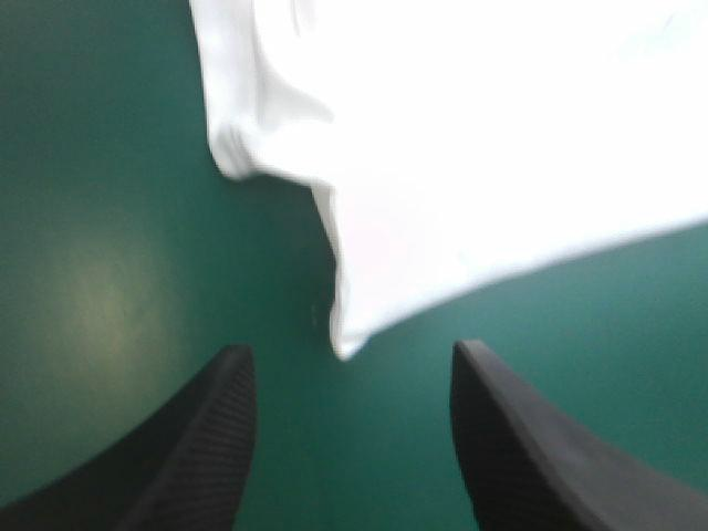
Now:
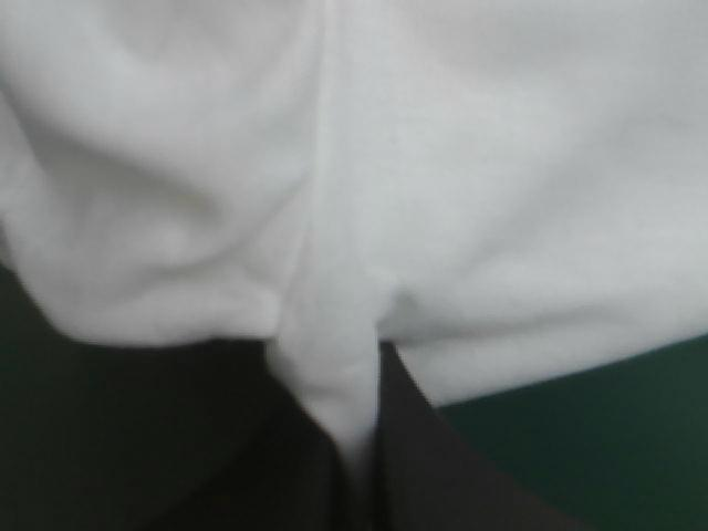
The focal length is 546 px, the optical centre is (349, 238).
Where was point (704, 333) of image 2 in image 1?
[570, 251]
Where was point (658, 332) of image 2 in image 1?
[543, 245]
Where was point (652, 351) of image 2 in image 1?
[544, 263]
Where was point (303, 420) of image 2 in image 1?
on the gripper
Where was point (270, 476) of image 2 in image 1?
on the gripper
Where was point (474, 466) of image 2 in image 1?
on the gripper
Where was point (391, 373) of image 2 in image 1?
on the gripper
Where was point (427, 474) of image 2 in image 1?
on the gripper
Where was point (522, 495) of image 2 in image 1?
on the gripper
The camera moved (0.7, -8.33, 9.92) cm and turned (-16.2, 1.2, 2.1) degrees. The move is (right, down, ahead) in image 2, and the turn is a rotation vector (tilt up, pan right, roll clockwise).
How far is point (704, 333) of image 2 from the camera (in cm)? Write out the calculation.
Match in image 1: (570, 251)
Lens distortion: small
Without the rotation = (570, 251) rotated by (16.2, -1.2, -2.1) degrees = (562, 86)
Parallax in y = 86 − 333 = -247 px
Pixels from centre = 86 − 238 = -152 px
Depth = (focal length × move down − pixels from centre × move ahead) / parallax = (546 × (-8.33) − (-152) × 9.92) / (-247) = (-4548.18 − (-1507.84)) / (-247) = -3040.34 / (-247) = 12.3 cm
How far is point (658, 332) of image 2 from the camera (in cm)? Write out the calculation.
Match in image 1: (543, 245)
Lens distortion: small
Without the rotation = (543, 245) rotated by (16.2, -1.2, -2.1) degrees = (535, 80)
Parallax in y = 80 − 332 = -252 px
Pixels from centre = 80 − 238 = -158 px
Depth = (focal length × move down − pixels from centre × move ahead) / parallax = (546 × (-8.33) − (-158) × 9.92) / (-252) = (-4548.18 − (-1567.36)) / (-252) = -2980.82 / (-252) = 11.8 cm
